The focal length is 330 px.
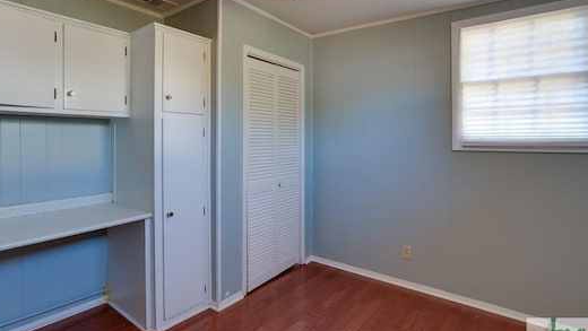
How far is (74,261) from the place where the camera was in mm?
2392

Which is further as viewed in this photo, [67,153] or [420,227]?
[420,227]

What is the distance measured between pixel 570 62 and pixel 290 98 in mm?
2138

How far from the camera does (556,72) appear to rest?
8.03ft

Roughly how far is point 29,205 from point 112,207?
1.68 ft

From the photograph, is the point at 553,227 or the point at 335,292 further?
the point at 335,292

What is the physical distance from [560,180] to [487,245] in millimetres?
697

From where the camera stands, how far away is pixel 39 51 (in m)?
1.89

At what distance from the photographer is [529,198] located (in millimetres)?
2600

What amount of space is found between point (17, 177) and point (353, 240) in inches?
113

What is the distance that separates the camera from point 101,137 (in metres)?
2.48

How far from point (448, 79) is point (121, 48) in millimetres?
2604

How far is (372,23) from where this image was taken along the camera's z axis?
3146 mm

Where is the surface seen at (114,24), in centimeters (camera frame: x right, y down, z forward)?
(-145, -114, 254)

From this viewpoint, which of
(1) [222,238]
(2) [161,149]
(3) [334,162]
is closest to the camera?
(2) [161,149]

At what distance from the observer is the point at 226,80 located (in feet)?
8.41

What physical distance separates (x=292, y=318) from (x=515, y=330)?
5.23 feet

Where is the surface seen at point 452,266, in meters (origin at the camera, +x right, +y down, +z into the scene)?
(1.34, 0.85, 2.91)

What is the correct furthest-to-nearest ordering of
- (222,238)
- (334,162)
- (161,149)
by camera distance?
(334,162) → (222,238) → (161,149)

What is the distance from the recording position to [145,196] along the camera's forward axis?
7.44ft

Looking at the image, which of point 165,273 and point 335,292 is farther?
point 335,292

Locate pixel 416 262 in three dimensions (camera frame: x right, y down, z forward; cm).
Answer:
(110, 88, 307)

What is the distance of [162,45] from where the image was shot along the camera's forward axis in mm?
2179
